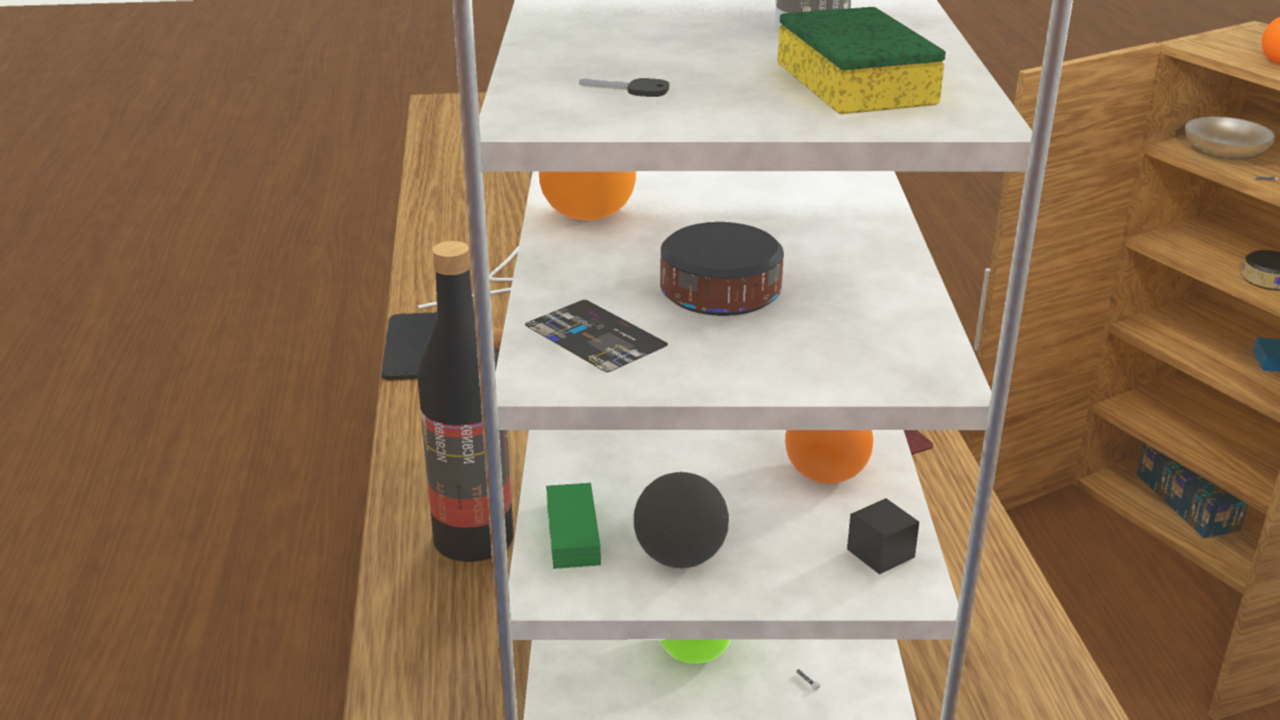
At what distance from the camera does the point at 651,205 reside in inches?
41.51

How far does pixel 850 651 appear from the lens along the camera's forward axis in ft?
3.588

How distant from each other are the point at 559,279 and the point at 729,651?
0.360 m

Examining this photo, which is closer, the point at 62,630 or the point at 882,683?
the point at 882,683

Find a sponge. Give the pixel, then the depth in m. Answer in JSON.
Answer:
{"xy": [860, 59], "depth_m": 0.732}

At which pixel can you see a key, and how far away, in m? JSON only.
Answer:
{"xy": [633, 86], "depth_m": 0.778}

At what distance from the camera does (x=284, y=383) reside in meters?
2.865

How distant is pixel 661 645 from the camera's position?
1.100 m

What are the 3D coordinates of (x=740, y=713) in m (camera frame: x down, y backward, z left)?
(0.276, -1.033, -0.079)

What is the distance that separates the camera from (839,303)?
0.909 metres

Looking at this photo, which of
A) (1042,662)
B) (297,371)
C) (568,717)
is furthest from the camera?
(297,371)

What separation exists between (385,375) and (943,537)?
64.5 cm

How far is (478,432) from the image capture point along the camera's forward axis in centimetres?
115.5

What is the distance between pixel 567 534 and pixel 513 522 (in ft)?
1.158

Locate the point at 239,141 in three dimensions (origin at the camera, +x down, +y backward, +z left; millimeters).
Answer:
(-683, -4133, 1252)

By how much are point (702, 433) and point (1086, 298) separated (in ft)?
4.718

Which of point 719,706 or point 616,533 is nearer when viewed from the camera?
point 616,533

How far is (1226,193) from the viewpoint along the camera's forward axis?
2.357m

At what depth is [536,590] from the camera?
90.4cm
